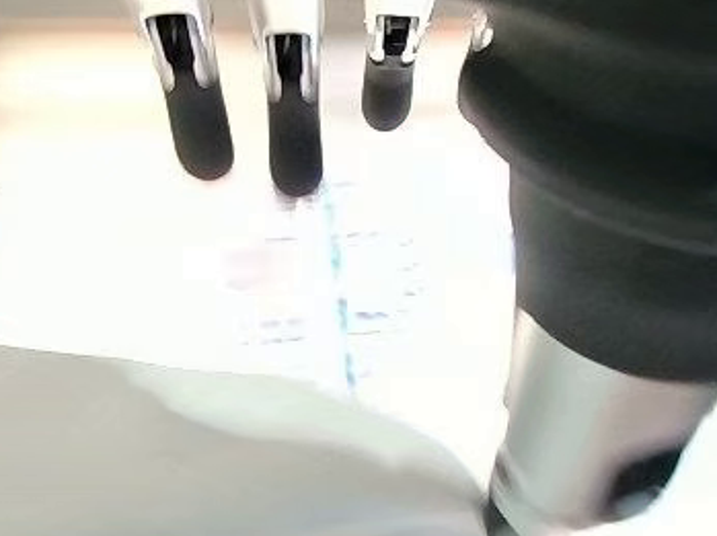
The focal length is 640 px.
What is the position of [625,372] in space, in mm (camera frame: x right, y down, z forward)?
(28, 11, 68)

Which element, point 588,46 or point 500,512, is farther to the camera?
point 500,512

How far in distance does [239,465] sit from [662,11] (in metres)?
0.120

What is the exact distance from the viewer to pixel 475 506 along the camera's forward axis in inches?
4.88

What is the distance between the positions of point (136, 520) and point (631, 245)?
12.0cm

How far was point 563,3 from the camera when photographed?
46 millimetres

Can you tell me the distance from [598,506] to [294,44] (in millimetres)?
113

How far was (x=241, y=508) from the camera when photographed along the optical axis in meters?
0.132

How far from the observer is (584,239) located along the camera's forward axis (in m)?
0.061

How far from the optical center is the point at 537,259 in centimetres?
6.7

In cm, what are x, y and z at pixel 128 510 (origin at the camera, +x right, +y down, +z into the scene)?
(-4.9, 5.2, 13.8)

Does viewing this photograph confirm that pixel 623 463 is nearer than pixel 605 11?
No

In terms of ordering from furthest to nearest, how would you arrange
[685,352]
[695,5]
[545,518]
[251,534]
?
[251,534], [545,518], [685,352], [695,5]

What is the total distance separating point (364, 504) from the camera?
12.7 centimetres

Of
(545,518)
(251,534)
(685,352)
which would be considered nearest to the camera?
(685,352)

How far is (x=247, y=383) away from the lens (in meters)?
0.169

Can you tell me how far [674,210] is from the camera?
0.158 feet

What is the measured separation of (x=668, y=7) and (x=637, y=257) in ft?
0.078

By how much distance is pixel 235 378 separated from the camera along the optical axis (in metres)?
0.183

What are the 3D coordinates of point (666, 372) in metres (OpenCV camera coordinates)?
(0.031, 0.010, 0.066)

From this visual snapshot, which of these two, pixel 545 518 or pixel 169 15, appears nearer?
pixel 545 518

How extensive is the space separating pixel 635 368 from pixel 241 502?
0.092 meters
